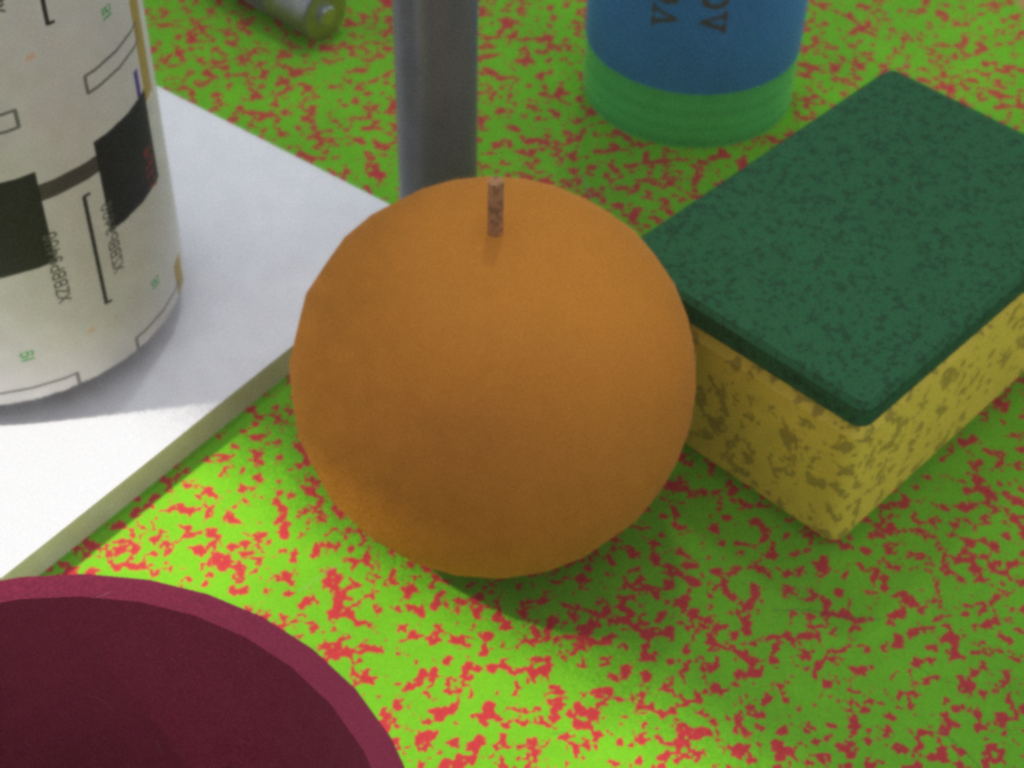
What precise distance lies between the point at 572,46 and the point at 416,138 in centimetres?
10.1

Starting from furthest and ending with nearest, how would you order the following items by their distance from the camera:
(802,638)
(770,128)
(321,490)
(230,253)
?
1. (770,128)
2. (230,253)
3. (321,490)
4. (802,638)

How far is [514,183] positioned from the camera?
0.272m

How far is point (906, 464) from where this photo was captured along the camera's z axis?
300mm

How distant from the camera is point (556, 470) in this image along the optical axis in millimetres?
250

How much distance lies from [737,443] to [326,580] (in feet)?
0.257

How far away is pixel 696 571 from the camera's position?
0.291 metres

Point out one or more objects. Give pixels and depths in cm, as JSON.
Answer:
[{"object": "sponge", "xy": [853, 297], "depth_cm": 28.9}]

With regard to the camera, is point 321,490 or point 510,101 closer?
point 321,490

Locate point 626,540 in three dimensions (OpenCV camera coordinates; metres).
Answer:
(0.021, 0.028, 0.296)

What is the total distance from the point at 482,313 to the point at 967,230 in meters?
0.106

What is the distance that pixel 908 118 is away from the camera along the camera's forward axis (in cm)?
32.8

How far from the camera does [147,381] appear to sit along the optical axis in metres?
0.313

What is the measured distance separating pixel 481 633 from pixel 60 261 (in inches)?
3.84

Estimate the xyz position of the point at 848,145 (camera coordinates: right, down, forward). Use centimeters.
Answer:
(6.6, -4.7, 32.1)

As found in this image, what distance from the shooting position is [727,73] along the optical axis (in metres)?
0.366

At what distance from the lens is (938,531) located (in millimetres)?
299

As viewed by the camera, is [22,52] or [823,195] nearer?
[22,52]
